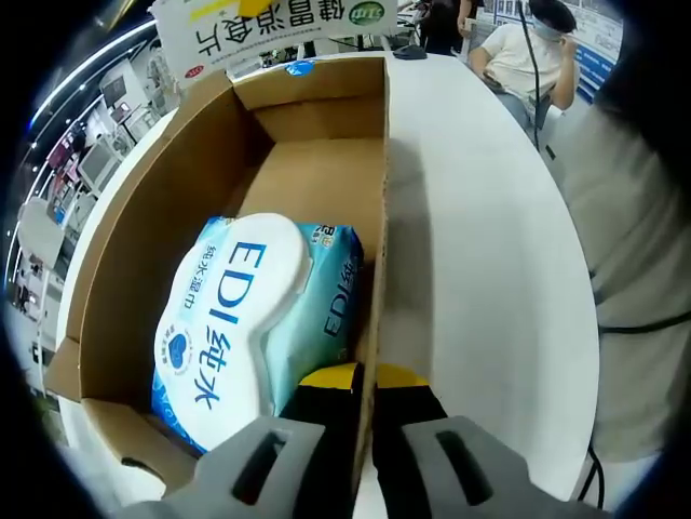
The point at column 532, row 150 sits 7.8 inches from the camera.
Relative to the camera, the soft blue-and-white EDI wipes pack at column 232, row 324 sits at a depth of 3.0 inches.
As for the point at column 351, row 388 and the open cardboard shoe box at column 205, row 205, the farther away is the open cardboard shoe box at column 205, row 205.
